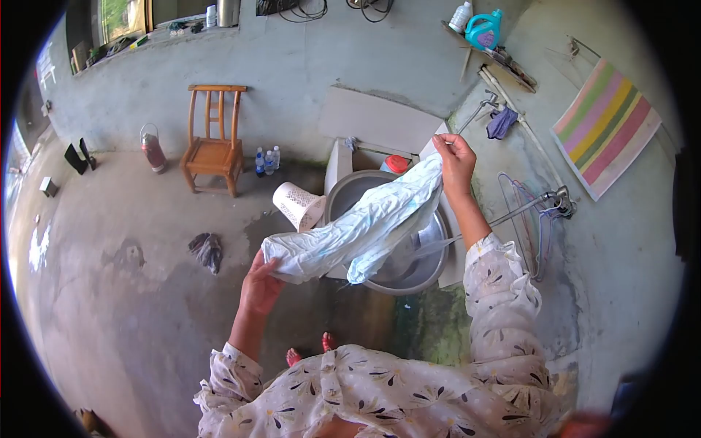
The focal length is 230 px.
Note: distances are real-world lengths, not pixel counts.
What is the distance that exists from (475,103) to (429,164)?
110.7 cm

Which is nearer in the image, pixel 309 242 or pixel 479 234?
pixel 479 234

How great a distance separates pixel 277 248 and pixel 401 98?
4.157 feet

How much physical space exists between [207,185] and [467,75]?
1909mm

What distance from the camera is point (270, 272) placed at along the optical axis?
413 millimetres

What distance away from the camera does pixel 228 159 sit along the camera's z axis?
4.024ft

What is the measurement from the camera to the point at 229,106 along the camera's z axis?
1200 millimetres

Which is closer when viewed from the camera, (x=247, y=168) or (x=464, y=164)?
(x=464, y=164)

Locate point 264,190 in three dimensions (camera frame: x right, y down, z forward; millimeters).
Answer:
(-626, -117, 1586)

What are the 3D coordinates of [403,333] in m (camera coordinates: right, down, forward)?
(0.371, 0.875, 1.333)

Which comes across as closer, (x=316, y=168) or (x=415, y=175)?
(x=415, y=175)

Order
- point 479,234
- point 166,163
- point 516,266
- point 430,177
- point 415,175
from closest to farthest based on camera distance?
point 516,266
point 479,234
point 430,177
point 415,175
point 166,163

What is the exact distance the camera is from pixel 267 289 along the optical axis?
401 millimetres

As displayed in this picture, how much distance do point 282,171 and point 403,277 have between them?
1.184m

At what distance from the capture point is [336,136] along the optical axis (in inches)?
60.34

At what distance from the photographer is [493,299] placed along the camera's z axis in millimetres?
299

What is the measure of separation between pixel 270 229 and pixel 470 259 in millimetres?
1303

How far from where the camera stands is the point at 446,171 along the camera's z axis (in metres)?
0.372

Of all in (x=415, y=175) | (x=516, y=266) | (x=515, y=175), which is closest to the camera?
(x=516, y=266)

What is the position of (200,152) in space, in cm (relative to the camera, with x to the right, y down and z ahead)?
(-97.4, -34.9, 121.6)

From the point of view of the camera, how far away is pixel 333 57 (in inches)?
42.57

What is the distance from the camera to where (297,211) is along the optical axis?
4.379ft

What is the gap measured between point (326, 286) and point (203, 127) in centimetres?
135.1
